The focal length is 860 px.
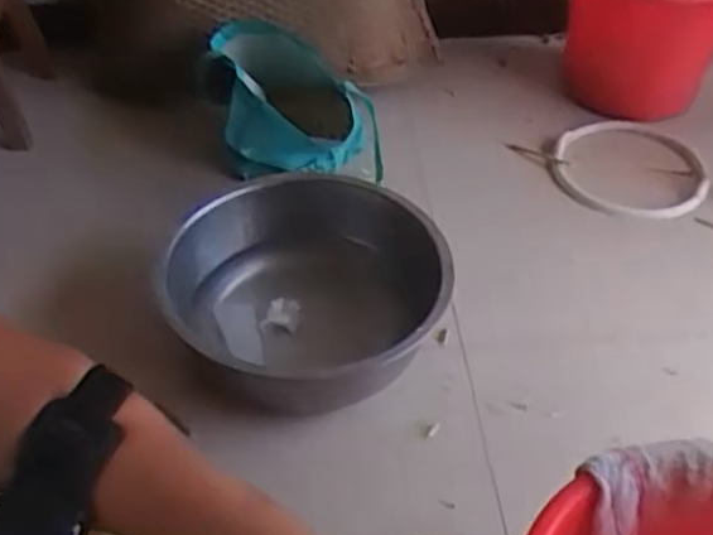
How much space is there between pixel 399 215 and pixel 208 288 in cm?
30.9

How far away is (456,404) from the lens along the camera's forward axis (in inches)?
45.47

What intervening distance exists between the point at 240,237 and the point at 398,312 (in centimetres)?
26.2

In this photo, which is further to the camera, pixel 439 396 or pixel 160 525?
pixel 439 396

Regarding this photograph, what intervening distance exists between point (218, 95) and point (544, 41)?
0.708m

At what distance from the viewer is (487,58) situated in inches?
72.69

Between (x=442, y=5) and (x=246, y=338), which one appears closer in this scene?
(x=246, y=338)

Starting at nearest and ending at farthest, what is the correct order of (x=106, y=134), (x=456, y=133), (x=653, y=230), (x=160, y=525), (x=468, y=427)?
(x=160, y=525) → (x=468, y=427) → (x=653, y=230) → (x=456, y=133) → (x=106, y=134)

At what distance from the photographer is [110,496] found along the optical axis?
0.382 meters

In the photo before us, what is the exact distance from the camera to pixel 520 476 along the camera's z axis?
3.927 ft

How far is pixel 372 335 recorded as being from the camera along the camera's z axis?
124.9 cm

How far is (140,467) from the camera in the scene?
37.8 cm

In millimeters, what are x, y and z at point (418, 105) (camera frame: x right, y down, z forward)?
(119, -312, 1655)

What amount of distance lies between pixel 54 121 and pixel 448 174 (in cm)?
85.3

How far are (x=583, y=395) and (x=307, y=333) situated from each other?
15.72 inches

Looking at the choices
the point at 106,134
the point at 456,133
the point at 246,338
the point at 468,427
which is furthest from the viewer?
the point at 106,134

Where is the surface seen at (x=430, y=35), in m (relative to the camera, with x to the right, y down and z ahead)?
(0.154, -0.478, 1.778)

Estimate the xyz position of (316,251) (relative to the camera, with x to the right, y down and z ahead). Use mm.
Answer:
(-64, -25, 1363)

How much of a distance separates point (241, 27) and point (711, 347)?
0.955m

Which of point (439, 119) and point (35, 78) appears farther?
point (35, 78)

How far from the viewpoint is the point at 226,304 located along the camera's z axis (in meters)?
1.300

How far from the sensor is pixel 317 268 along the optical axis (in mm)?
1365

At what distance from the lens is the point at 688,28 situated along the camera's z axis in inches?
60.57
